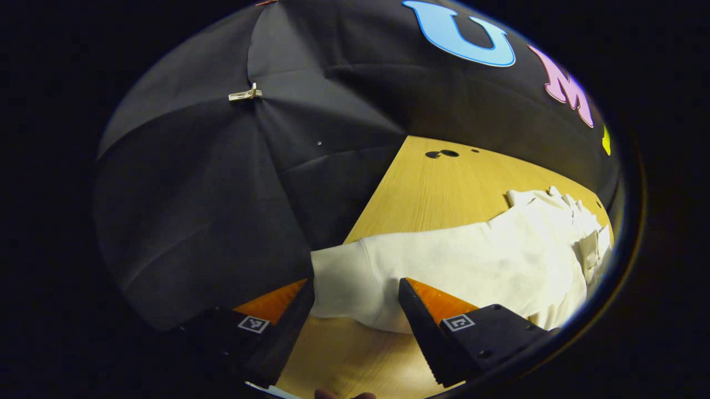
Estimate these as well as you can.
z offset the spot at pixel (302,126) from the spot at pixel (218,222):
12 centimetres
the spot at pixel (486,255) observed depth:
16 centimetres
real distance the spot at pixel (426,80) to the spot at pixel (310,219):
62 centimetres
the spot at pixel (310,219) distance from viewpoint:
59 centimetres
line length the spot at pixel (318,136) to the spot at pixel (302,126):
6 centimetres
